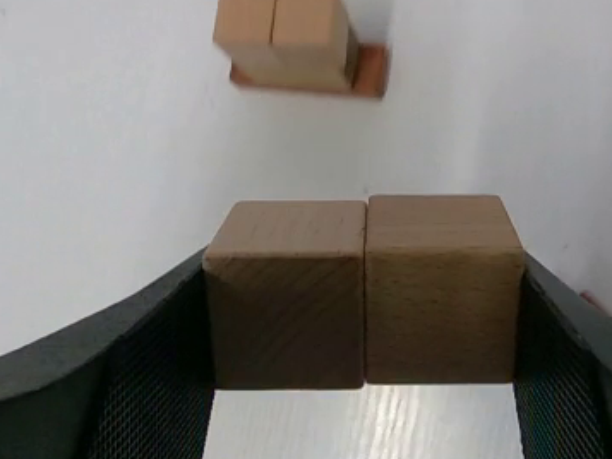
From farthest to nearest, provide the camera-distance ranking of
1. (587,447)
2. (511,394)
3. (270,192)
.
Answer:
1. (270,192)
2. (511,394)
3. (587,447)

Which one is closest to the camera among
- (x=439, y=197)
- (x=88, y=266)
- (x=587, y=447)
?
(x=587, y=447)

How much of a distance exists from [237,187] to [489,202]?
0.267m

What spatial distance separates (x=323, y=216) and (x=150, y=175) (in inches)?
11.48

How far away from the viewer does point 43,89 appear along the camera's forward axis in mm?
447

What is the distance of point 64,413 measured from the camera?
8.0 cm

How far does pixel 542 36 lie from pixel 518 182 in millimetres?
85

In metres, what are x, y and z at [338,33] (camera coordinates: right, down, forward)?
(0.016, -0.097, 0.326)

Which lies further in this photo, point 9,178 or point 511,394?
point 9,178

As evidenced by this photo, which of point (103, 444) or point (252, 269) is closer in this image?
point (103, 444)

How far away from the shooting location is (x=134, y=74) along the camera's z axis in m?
0.429

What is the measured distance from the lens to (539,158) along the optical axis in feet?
1.147

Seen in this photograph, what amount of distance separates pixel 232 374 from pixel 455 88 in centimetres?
27.3

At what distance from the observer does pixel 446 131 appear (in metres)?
0.367

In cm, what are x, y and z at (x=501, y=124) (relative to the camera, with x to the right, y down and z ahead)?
(10.8, -5.8, 35.8)

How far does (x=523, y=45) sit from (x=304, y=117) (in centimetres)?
13.2

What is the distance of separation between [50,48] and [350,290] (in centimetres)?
38.8

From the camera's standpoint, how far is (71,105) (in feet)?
1.441

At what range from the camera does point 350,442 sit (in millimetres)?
361

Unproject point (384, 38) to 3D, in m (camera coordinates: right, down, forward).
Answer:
(0.046, -0.112, 0.385)

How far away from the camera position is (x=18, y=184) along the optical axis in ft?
1.452

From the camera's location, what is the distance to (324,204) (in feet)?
0.490

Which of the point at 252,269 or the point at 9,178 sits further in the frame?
the point at 9,178
